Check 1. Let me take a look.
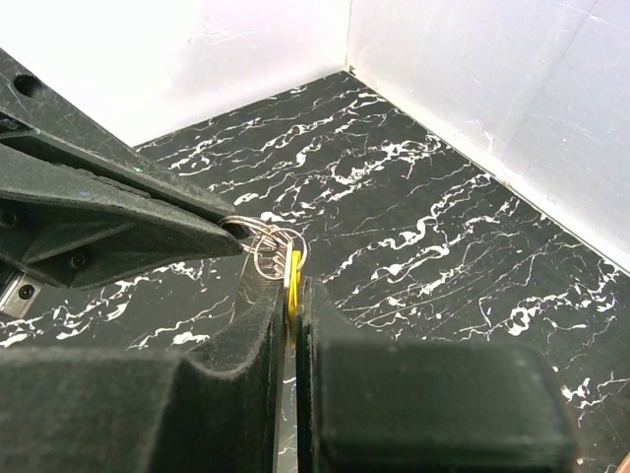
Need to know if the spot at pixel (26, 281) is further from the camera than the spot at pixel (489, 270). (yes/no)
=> no
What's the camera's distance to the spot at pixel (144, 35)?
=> approximately 56.0 cm
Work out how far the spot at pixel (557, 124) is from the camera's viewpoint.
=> approximately 53.4 cm
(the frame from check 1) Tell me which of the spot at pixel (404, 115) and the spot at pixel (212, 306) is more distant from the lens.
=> the spot at pixel (404, 115)
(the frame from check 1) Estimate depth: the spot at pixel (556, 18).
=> approximately 48.1 cm
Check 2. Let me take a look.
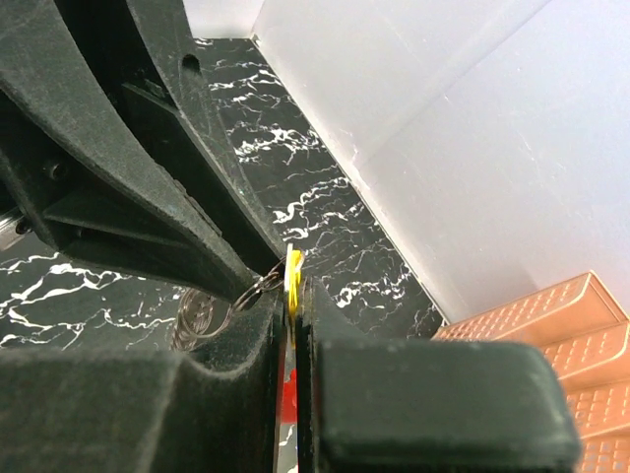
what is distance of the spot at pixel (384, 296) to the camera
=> approximately 68.3 cm
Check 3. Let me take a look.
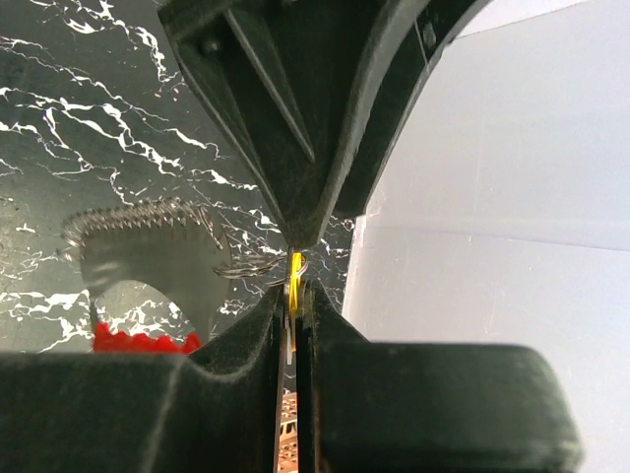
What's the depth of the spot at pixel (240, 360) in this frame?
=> approximately 7.4 cm
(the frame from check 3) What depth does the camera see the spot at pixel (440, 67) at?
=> approximately 80.9 cm
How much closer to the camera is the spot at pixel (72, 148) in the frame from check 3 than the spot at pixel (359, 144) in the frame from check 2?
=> 35.5 cm
